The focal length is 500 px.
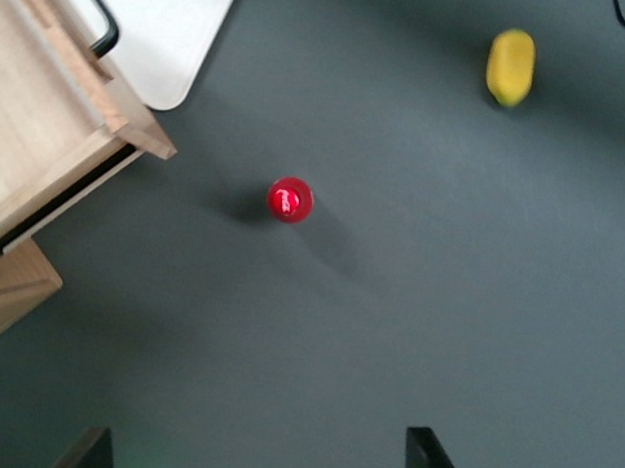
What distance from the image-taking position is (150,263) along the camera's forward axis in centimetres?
68.2

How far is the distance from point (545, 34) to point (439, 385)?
1.582 feet

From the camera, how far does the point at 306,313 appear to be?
2.255 ft

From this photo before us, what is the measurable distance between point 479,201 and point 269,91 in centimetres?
31.3

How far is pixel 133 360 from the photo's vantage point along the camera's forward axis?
69.2cm

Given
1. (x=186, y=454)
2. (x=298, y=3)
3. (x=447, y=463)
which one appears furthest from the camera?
(x=186, y=454)

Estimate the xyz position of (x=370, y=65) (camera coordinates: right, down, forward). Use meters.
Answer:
(0.074, -0.218, 0.665)

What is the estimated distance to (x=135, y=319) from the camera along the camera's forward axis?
0.688m

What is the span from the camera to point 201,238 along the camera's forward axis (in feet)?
2.231

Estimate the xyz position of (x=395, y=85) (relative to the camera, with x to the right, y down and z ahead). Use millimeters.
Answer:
(107, -192, 667)

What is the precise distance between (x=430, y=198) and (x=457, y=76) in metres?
0.159

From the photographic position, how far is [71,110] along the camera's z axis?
461mm

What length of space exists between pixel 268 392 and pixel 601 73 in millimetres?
610

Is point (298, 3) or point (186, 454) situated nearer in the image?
point (298, 3)

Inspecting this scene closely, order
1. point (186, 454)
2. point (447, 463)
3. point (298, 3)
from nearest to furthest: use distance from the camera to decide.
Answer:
1. point (447, 463)
2. point (298, 3)
3. point (186, 454)

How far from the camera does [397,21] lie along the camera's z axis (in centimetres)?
66.1

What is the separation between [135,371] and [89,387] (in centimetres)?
7.3

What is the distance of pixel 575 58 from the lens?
665 millimetres

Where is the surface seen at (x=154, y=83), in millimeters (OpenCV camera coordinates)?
(-210, -200, 664)

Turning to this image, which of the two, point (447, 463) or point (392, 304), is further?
point (392, 304)

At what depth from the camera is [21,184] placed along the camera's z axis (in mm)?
463

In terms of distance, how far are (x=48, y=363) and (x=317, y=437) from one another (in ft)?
1.329
